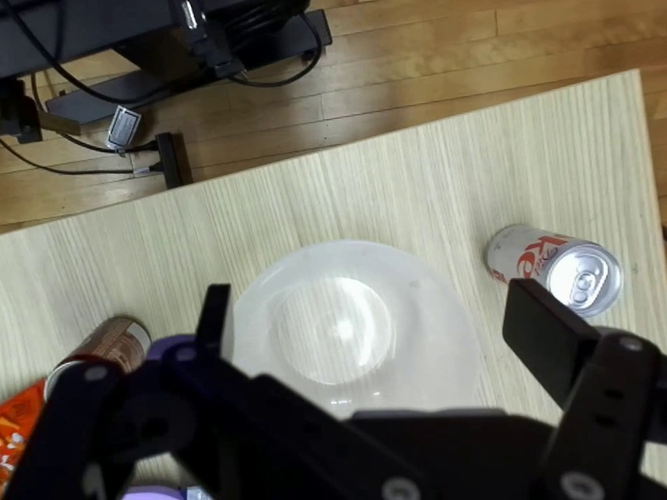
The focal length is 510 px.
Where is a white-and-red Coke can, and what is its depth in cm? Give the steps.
Location: (527, 257)
Endpoints: (492, 237), (619, 293)
Size in the image = sqrt((619 - 492)^2 + (293 - 237)^2) = 139 px
Real size: about 11.0 cm
Distance = focal length * real size / size in the image = 510 * 11.0 / 139 = 40.4 cm
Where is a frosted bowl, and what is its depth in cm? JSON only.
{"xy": [340, 333], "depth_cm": 47.2}
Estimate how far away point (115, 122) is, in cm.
108.7
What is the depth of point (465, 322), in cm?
40.2
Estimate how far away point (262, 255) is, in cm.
46.1
